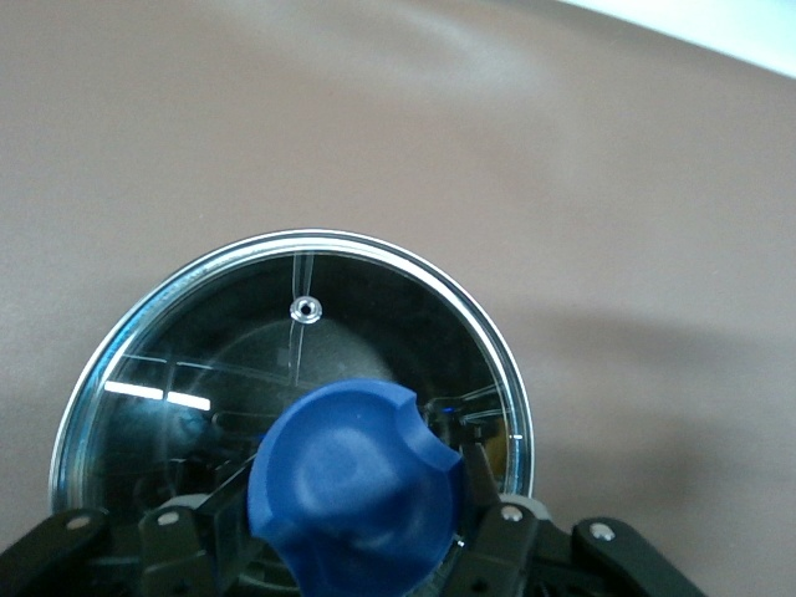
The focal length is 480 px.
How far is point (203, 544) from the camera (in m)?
0.102
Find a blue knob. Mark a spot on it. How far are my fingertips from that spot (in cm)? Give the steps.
Where the fingertips would meet: at (371, 486), depth: about 16.4 cm
Blue knob: at (355, 488), depth: about 13.1 cm
Ahead = object depth - fingertip depth = 13.1 - 16.4 = -3.3 cm
Right of the fingertips: about -0.2 cm
Down from the fingertips: about -1.2 cm
Distance = sqrt(ahead^2 + right^2 + down^2) = sqrt((-3.3)^2 + (-0.2)^2 + (-1.2)^2) = 3.5 cm
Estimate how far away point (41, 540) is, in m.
0.097
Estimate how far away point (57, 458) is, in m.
0.151
